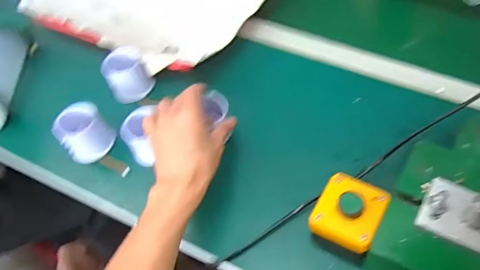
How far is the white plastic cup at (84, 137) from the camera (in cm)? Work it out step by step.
Opposite edges: (65, 108), (103, 157)
Real span ≈ 8.2 cm
Span in pixels = √((103 - 65)² + (157 - 108)²) = 62 px
Focal length ≈ 390 px
Distance from the camera = focal length × real span / span in pixels = 390 × 8.2 / 62 = 51.6 cm
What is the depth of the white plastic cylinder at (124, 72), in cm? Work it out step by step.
Opposite edges: (112, 51), (141, 100)
Real span ≈ 8.4 cm
Span in pixels = √((141 - 112)² + (100 - 51)²) = 57 px
Distance from the camera = focal length × real span / span in pixels = 390 × 8.4 / 57 = 57.5 cm
